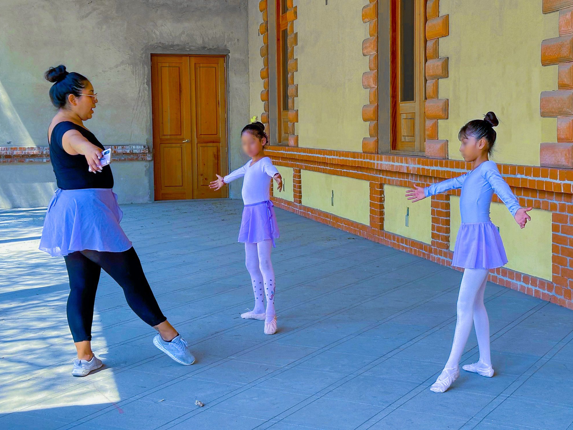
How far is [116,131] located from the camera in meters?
13.2

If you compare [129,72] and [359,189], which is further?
[129,72]

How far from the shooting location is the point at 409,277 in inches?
258

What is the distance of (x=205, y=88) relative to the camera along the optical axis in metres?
13.7

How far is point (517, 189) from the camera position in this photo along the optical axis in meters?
5.83

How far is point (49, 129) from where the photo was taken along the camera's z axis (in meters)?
3.99

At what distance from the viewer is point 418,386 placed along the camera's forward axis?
3.72 meters

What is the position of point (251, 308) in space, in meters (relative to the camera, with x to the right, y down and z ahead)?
(-0.29, 0.79, 5.46)

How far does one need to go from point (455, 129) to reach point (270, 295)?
3107 millimetres

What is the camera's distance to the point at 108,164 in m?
3.62

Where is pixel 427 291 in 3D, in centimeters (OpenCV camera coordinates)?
(129, 70, 594)

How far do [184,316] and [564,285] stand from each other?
312cm

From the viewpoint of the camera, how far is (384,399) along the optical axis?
3.55 metres

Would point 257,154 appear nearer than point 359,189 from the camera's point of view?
Yes

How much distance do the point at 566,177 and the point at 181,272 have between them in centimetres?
387

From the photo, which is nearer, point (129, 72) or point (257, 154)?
point (257, 154)

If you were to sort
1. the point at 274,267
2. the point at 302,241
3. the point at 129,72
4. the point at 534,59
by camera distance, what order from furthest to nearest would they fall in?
the point at 129,72 > the point at 302,241 > the point at 274,267 > the point at 534,59

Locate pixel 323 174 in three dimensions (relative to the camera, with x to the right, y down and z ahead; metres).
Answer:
(0.59, -0.66, 10.50)

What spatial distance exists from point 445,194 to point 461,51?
150cm

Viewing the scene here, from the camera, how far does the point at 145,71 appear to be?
43.4ft

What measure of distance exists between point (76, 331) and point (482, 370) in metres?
2.50

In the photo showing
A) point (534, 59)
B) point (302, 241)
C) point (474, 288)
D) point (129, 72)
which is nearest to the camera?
point (474, 288)

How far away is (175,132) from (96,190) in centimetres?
994
